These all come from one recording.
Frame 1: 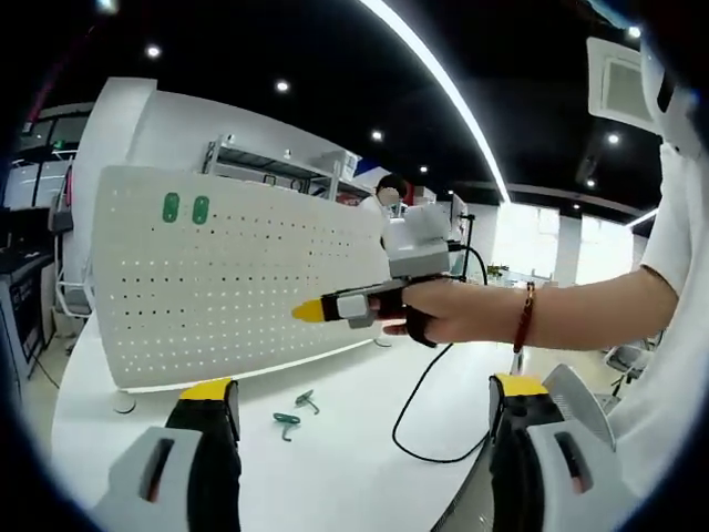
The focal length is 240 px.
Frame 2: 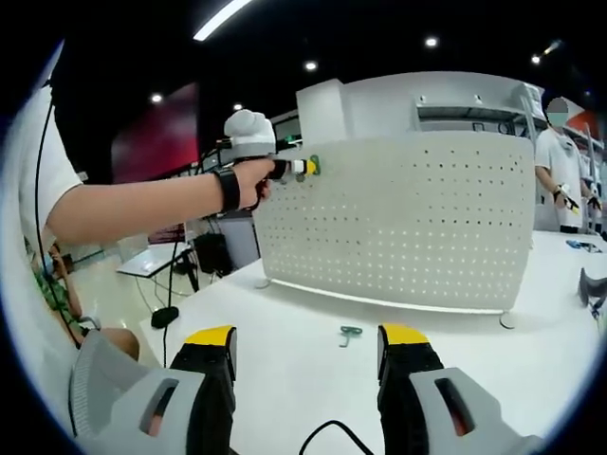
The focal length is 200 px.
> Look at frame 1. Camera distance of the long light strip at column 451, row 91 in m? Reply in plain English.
The distance between the lens and the long light strip at column 451, row 91 is 1.559 metres.
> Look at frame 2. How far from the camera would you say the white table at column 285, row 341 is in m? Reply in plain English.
The distance from the camera to the white table at column 285, row 341 comes out to 0.360 metres.
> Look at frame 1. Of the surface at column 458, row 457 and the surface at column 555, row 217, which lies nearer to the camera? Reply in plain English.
Comparing how far the surface at column 458, row 457 and the surface at column 555, row 217 are from the camera, the nearer is the surface at column 458, row 457.
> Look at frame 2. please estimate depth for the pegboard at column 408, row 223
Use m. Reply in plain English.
Measured from the camera, the pegboard at column 408, row 223 is 0.355 metres away.
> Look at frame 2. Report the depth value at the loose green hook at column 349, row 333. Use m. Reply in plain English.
The depth of the loose green hook at column 349, row 333 is 0.358 metres.
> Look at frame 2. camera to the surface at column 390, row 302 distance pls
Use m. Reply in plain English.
Looking through the camera, the surface at column 390, row 302 is about 0.425 metres away.
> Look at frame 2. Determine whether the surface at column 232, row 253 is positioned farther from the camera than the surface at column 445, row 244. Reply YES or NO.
YES
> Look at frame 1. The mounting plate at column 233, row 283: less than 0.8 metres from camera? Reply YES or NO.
YES
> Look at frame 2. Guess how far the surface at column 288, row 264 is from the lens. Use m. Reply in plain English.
From where the picture was taken, the surface at column 288, row 264 is about 0.565 metres away.
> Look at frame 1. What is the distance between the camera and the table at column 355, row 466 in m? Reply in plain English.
The table at column 355, row 466 appears at a camera distance of 0.240 metres.
